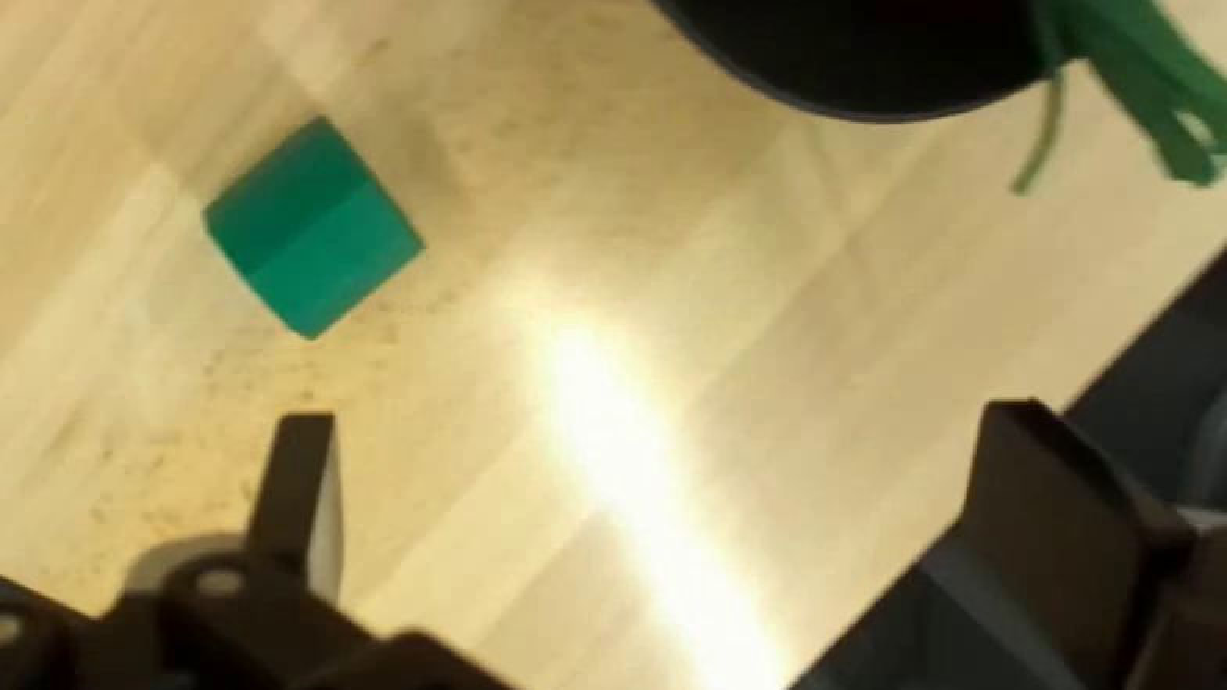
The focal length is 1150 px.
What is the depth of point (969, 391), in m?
0.384
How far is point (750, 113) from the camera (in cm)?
32.2
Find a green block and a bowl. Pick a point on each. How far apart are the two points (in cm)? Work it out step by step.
Green block: pixel (309, 229), depth ≈ 27.5 cm
Bowl: pixel (880, 41), depth ≈ 27.1 cm
Difference across the image ≈ 14.2 cm
Depth difference = 27.5 - 27.1 = 0.4 cm
Total distance = √(difference across the image² + depth difference²) = √(14.2² + 0.4²) = 14.2 cm
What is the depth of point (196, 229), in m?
0.297
